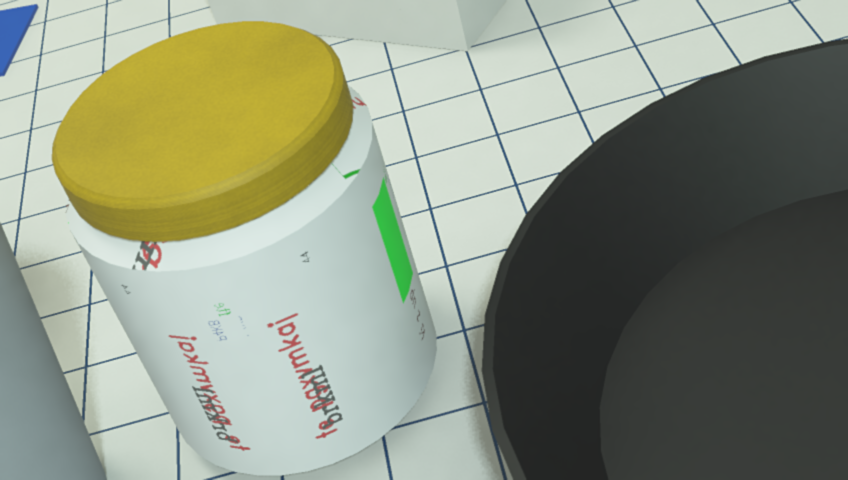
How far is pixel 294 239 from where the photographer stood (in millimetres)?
320

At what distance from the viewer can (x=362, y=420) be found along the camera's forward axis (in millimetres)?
367

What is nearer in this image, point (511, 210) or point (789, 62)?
point (789, 62)

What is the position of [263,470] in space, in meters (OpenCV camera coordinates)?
(-0.048, 0.069, 0.372)

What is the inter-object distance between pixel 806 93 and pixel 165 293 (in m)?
0.218

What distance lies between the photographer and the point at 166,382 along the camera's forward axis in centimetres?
36.0

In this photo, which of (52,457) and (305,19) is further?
(305,19)

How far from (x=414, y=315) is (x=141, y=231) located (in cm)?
9.3

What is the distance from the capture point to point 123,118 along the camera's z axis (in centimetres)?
33.8

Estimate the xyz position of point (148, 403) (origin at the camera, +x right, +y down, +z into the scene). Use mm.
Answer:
(-92, 54, 416)

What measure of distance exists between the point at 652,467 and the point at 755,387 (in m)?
0.040

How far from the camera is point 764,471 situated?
33.9cm

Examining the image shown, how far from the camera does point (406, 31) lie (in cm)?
53.8

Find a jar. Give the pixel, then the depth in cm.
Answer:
(250, 244), 31.6 cm

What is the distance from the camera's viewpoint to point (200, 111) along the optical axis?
1.091 ft

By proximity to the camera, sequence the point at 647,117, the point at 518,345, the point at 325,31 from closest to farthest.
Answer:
the point at 518,345 → the point at 647,117 → the point at 325,31

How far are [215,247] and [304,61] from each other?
0.194 feet

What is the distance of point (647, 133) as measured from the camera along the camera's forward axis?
39.9 cm
